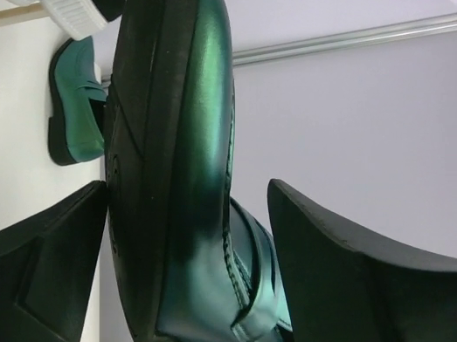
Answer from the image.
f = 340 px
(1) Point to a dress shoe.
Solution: (179, 150)
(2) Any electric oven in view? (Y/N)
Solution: N
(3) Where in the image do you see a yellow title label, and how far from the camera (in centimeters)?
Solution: There isn't a yellow title label in this view.
